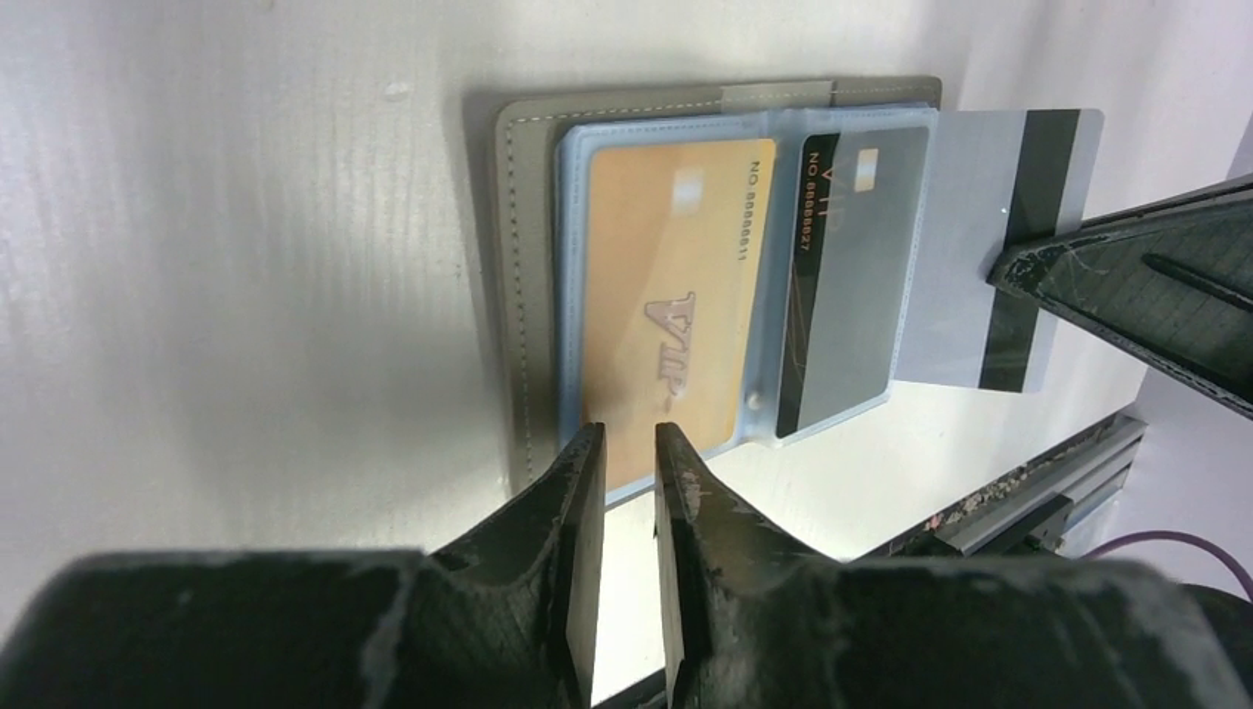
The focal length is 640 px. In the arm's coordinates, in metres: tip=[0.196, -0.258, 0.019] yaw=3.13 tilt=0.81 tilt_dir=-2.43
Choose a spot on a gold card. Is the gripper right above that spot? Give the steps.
Gold card: pixel (675, 195)
Going straight down, the gripper lands at: (613, 426)
Error right in the picture ≈ 0.013 m
Error up in the picture ≈ 0.054 m
Picture right, in the arm's axes = (cos(yaw), sin(yaw)) = (cos(3.13), sin(3.13)) = (-1.000, 0.012)
Picture up, in the arm's axes = (-sin(yaw), cos(yaw)) = (-0.012, -1.000)
Move = error right × picture right + error up × picture up = 0.013 × (-1.000, 0.012) + 0.054 × (-0.012, -1.000) = (-0.014, -0.054) m
Goal = tip + move = (0.196, -0.258) + (-0.014, -0.054) = (0.182, -0.312) m
Distance to move = √((-0.014)² + (-0.054)²) = 0.056 m
Lined up (within 0.02 m)? 0.056 ≥ 0.02, so no
